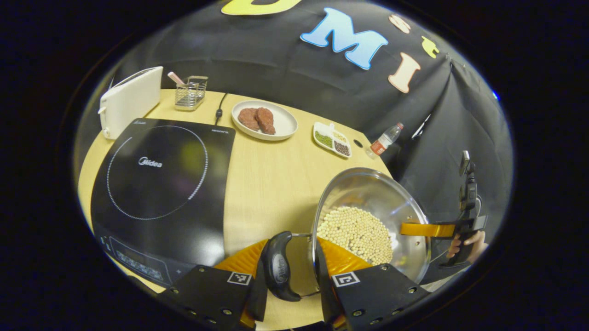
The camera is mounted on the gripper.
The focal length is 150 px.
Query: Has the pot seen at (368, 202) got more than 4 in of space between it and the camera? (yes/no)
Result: Yes
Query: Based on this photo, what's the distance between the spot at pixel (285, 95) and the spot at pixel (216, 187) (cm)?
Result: ~56 cm
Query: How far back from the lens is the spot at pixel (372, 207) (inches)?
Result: 10 in or so.
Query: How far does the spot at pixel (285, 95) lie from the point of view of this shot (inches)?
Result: Approximately 23 in.
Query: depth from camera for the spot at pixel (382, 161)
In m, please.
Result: Roughly 0.69 m.
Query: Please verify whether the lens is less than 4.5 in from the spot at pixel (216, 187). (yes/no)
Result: No
